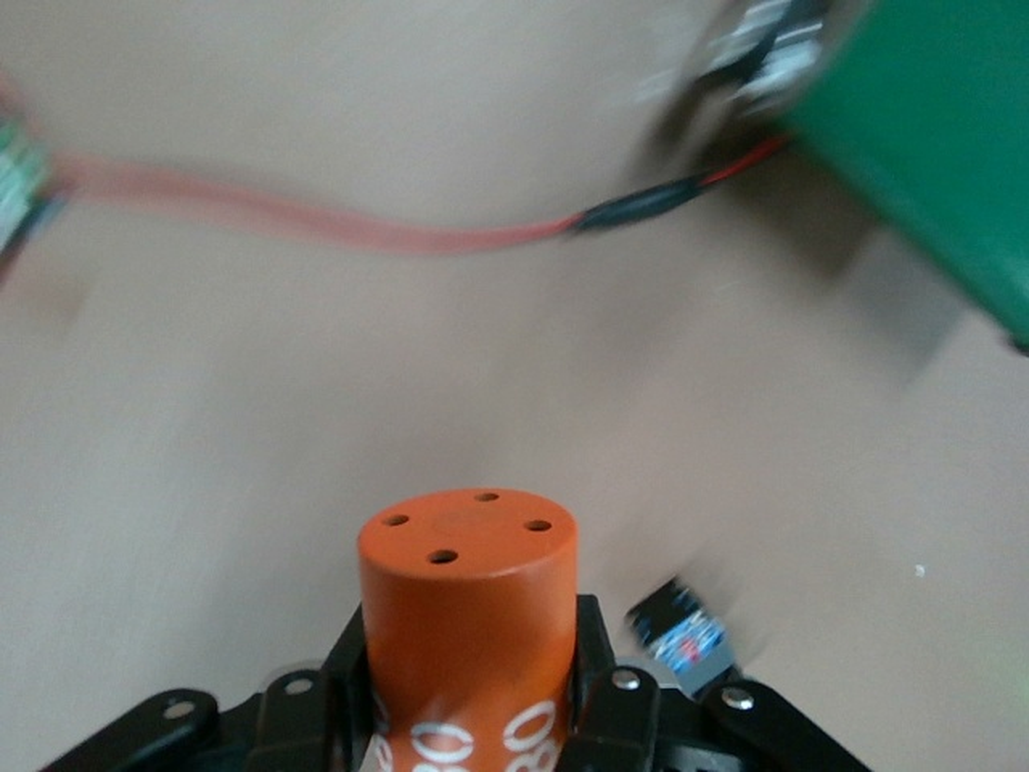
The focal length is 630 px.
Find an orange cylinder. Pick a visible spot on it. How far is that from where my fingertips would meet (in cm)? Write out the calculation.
Where the fingertips would meet: pixel (480, 628), depth ≈ 16.4 cm
Orange cylinder: pixel (467, 620), depth ≈ 10.6 cm
Forward = object depth - fingertip depth = 10.6 - 16.4 = -5.8 cm
Right of the fingertips ≈ 0.1 cm
Down from the fingertips ≈ -2.4 cm
Total distance = sqrt(forward^2 + right^2 + down^2) = sqrt((-5.8)^2 + 0.1^2 + (-2.4)^2) = 6.3 cm
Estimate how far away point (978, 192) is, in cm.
21.8
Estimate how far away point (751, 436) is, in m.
0.30
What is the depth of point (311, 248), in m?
0.24
